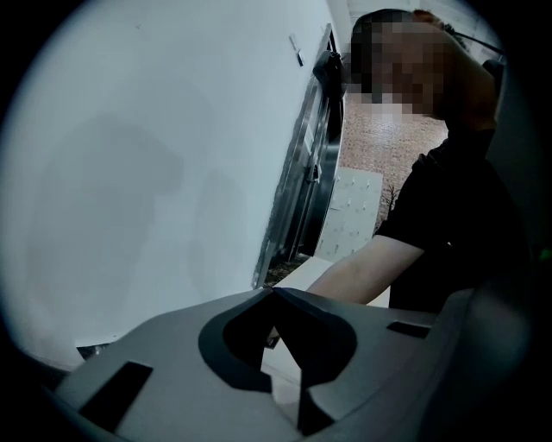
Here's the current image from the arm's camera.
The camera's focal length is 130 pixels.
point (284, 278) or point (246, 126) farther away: point (284, 278)
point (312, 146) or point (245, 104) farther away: point (312, 146)
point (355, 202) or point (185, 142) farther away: point (355, 202)
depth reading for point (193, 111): 7.7 inches
